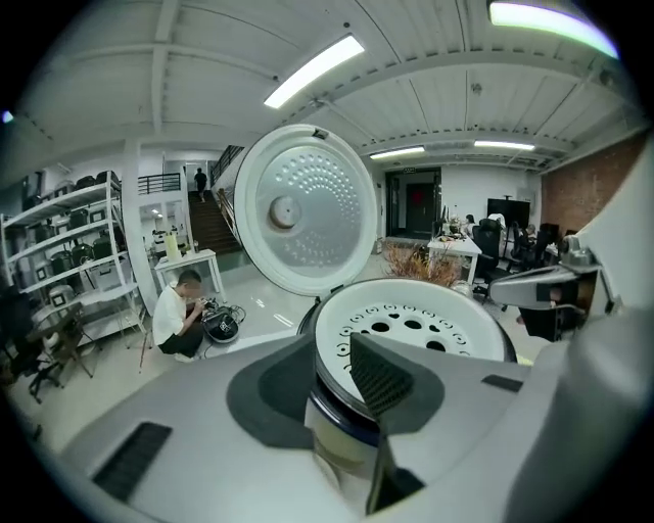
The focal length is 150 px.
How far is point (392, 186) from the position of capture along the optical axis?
437.9 cm

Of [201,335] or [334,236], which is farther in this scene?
[201,335]

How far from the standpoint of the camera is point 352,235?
293 mm

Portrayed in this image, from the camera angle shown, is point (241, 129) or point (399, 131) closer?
point (241, 129)

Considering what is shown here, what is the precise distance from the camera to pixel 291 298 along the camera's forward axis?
2.145 meters

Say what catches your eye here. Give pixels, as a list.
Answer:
- person [180, 317]

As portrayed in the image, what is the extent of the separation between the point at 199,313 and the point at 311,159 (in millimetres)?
1491

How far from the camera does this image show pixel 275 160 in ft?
0.578

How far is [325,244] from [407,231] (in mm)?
5341

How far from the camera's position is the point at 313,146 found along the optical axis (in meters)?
0.208

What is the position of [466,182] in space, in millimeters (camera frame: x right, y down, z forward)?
(3752, -2154, 3182)

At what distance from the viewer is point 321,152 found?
0.220 metres

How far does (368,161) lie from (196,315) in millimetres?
4562

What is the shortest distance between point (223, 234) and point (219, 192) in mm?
1941

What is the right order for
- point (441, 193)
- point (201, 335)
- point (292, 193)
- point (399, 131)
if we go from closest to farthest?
point (292, 193) < point (201, 335) < point (399, 131) < point (441, 193)

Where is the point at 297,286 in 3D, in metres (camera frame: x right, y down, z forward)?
(-0.046, 0.037, 0.211)

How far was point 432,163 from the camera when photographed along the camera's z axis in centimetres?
331.7

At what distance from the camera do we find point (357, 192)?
0.935 ft
